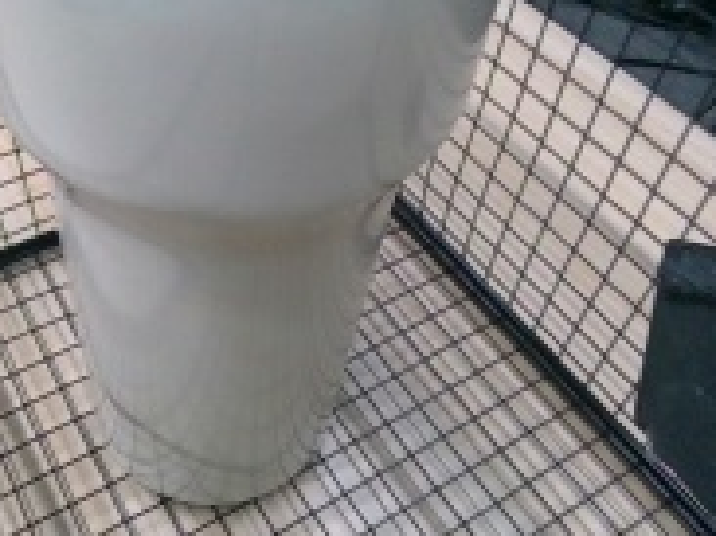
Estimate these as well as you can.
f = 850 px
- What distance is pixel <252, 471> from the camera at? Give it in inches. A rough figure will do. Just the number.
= 10
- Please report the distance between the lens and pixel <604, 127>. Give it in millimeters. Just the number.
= 402
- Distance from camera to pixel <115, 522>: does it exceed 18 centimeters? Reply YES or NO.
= YES
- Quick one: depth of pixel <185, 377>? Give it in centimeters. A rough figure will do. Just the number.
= 20
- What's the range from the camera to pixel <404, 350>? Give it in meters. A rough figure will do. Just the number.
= 0.31
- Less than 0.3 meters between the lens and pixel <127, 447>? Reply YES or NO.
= YES
